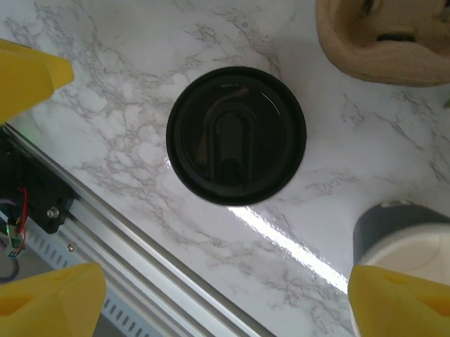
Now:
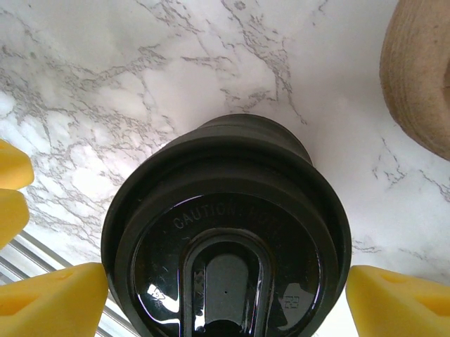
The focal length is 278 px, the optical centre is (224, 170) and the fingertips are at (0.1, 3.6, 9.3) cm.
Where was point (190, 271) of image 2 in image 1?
[213, 131]
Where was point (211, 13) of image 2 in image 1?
[228, 31]
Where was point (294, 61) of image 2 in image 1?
[279, 52]
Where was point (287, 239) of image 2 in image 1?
[263, 109]
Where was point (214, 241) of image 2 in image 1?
[223, 109]
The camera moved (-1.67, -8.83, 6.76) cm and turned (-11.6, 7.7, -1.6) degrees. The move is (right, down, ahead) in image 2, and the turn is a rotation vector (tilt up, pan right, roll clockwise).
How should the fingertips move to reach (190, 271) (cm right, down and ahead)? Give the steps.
In image 1: (213, 131)
Lens distortion: small
With the camera's turn undone = (213, 131) rotated by (11.6, -7.7, 1.6) degrees = (175, 69)
Shift in y = 69 − 271 = -202 px
Pixels from centre = 69 − 170 = -101 px
Depth = (focal length × move down − pixels from centre × move ahead) / shift = (278 × (-8.83) − (-101) × 6.76) / (-202) = (-2454.74 − (-682.76)) / (-202) = -1771.98 / (-202) = 8.8 cm
Right of the camera = (x − centre x) × depth / focal length = (190 − 224) × 8.8 / 278 = -1.1 cm
Down from the camera = (y − centre y) × depth / focal length = (271 − 170) × 8.8 / 278 = 3.2 cm
From the fingertips = (right, down, depth) − fingertips = (-1.1, 3.2, 8.8) − (0.1, 3.6, 9.3) = (-1.2, -0.4, -0.5) cm
Between the fingers? yes
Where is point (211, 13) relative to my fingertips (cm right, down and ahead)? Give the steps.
In image 1: (228, 31)
Lens distortion: small
With the camera's turn undone = (228, 31) rotated by (11.6, -7.7, 1.6) degrees = (194, -50)
Shift in y = -50 − 13 = -63 px
Pixels from centre = -50 − 170 = -220 px
Depth = (focal length × move down − pixels from centre × move ahead) / shift = (278 × (-8.83) − (-220) × 6.76) / (-63) = (-2454.74 − (-1487.2)) / (-63) = -967.54 / (-63) = 15.4 cm
Right of the camera = (x − centre x) × depth / focal length = (211 − 224) × 15.4 / 278 = -0.7 cm
Down from the camera = (y − centre y) × depth / focal length = (13 − 170) × 15.4 / 278 = -8.7 cm
From the fingertips = (right, down, depth) − fingertips = (-0.7, -8.7, 15.4) − (0.1, 3.6, 9.3) = (-0.8, -12.3, 6.1) cm
Between the fingers? no
